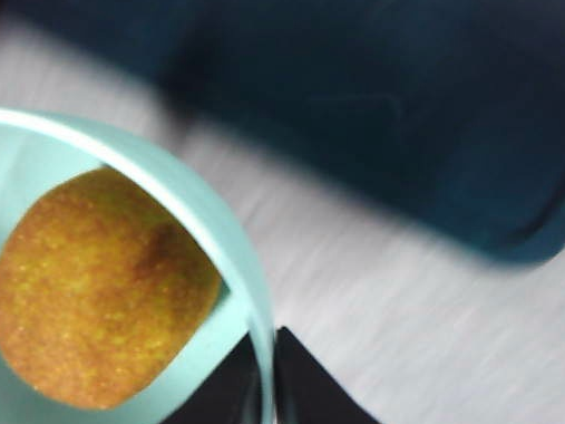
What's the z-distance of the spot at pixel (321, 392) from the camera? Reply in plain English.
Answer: The spot at pixel (321, 392) is at a depth of 8.9 cm.
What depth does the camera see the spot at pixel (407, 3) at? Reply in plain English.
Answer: Seen from the camera, the spot at pixel (407, 3) lies at a depth of 19.3 cm.
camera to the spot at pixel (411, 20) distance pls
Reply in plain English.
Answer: The spot at pixel (411, 20) lies at roughly 19.4 cm from the camera.
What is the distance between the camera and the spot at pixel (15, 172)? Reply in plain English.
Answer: The camera's distance to the spot at pixel (15, 172) comes out to 13.6 cm.
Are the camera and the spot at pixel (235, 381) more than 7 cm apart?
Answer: yep
